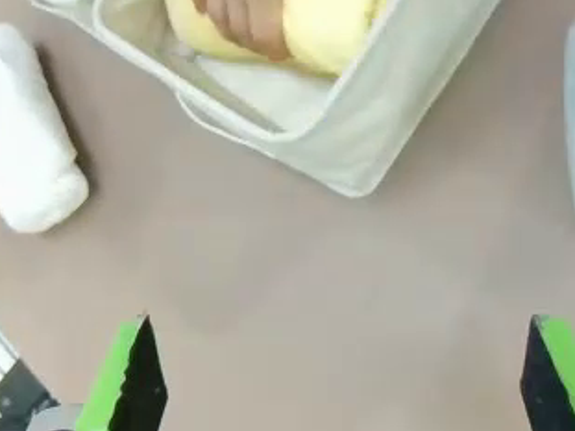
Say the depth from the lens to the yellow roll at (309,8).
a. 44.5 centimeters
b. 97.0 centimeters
a
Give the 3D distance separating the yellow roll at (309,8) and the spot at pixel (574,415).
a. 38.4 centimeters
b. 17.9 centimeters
a
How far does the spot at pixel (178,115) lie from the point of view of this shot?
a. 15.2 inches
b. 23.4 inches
b
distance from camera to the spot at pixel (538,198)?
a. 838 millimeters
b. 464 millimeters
b
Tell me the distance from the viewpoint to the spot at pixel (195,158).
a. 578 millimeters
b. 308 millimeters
a
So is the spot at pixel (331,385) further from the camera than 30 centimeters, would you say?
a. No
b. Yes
b
